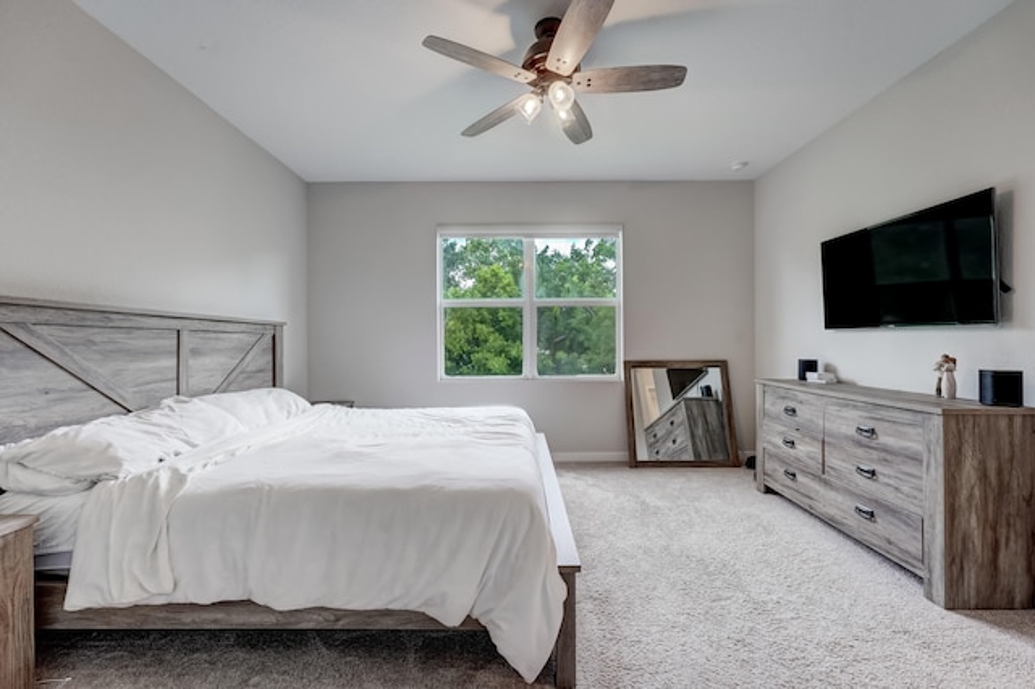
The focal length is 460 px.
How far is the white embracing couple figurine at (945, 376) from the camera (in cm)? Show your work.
Opposite edges: (945, 353), (945, 398)
Actual span ≈ 22.3 cm
Span in pixels = 398 - 353 = 45 px
Distance = focal length × actual span / span in pixels = 460 × 22.3 / 45 = 228.0 cm
